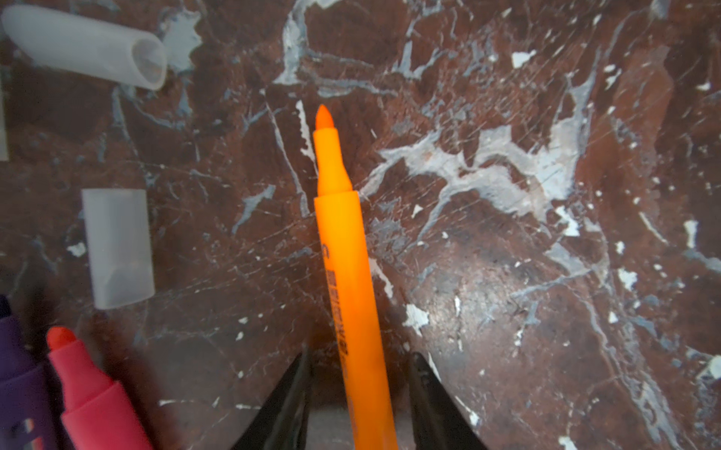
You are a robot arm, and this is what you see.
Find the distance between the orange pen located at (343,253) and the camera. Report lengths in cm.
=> 8.1 cm
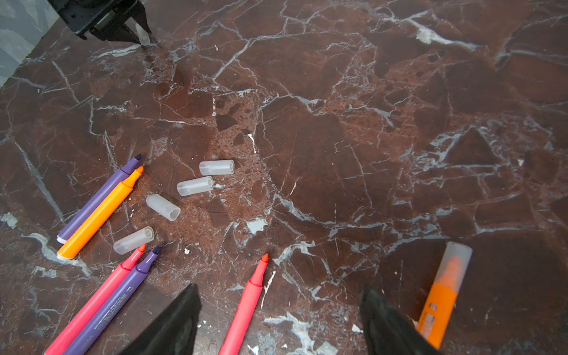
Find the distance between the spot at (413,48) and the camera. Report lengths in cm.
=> 24.1 cm
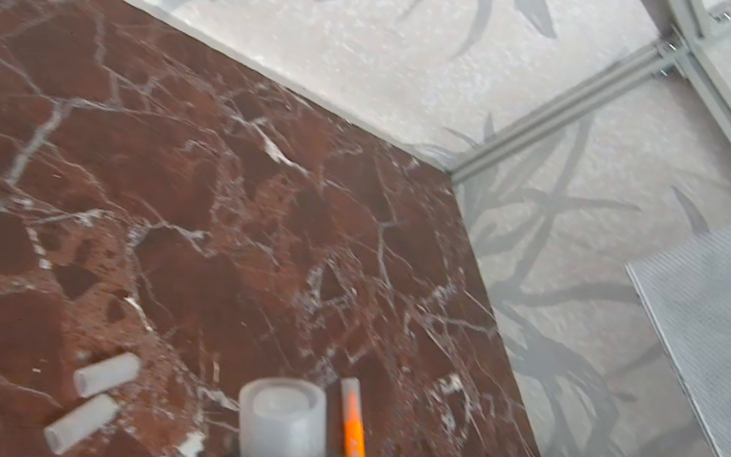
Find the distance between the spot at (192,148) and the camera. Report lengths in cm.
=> 44.1 cm
